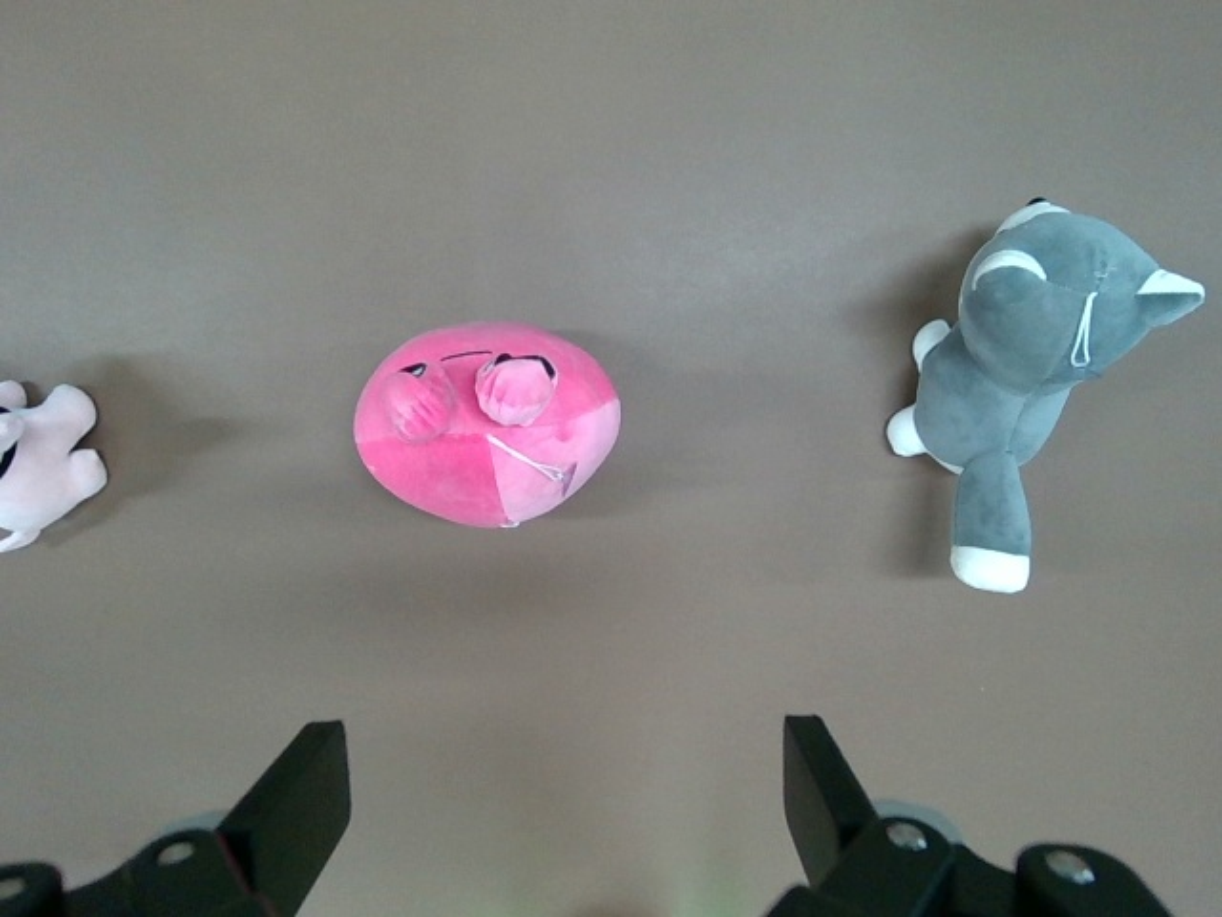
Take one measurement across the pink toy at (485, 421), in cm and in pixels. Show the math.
Real span: about 14.8 cm
Edge pixels: (439, 514), (532, 328)
Apparent span = sqrt((532 - 439)^2 + (514 - 328)^2) = 208 px
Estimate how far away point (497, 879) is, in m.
0.685
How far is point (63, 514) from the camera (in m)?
0.637
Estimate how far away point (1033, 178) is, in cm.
57.6
